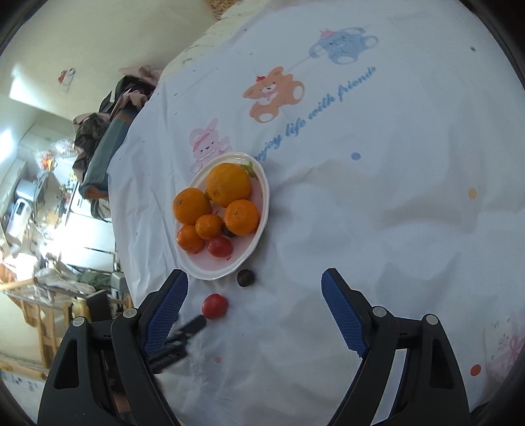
- Which is wider when you consider the real objects, the tomato at (216,303) or the orange at (228,183)?
- The orange
- From where the camera sits, is the orange at (228,183) farther or closer than the cloth at (387,144)?
- Farther
- Horizontally, relative to the cloth at (387,144), is the tomato at (216,303) left or right in the picture?
- Left
- With respect to the cloth at (387,144), where is the plate at (201,265) in depth from the camera: farther or closer?
- Farther
- Measured against the plate at (201,265), does the cloth at (387,144) sit left or right in the frame?
- Right
